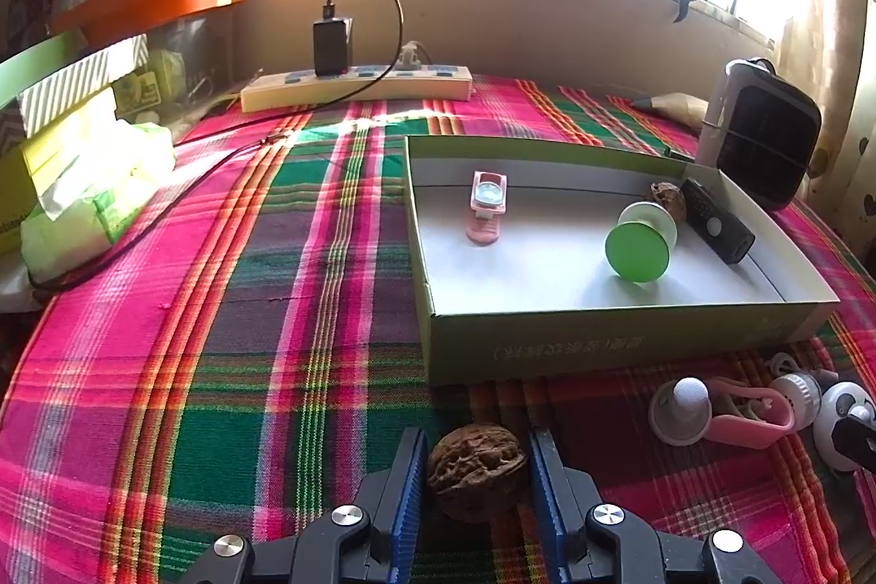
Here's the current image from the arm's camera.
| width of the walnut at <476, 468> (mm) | 27 |
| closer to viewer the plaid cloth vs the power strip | plaid cloth |
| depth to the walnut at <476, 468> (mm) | 103 |
